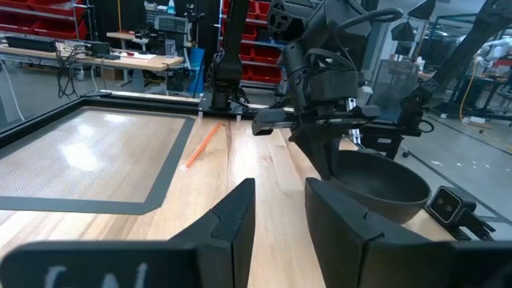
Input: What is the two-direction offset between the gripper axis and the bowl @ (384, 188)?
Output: 188 mm right; 145 mm down
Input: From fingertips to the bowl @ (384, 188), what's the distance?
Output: 355 mm
